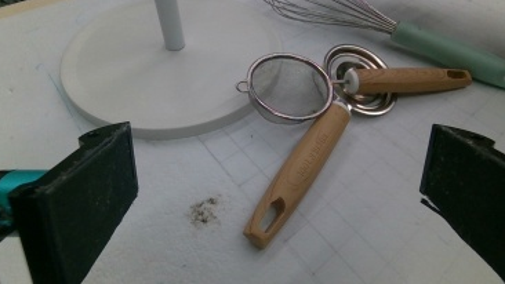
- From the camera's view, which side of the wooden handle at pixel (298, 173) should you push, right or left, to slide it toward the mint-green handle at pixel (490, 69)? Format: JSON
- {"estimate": "left"}
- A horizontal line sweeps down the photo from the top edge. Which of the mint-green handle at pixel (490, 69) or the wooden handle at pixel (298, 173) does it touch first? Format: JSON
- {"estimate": "the mint-green handle"}
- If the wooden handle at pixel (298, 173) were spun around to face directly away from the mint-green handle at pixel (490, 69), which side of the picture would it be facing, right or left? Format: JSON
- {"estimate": "left"}
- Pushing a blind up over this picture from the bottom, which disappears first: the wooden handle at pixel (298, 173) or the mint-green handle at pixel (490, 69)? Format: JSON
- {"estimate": "the wooden handle"}
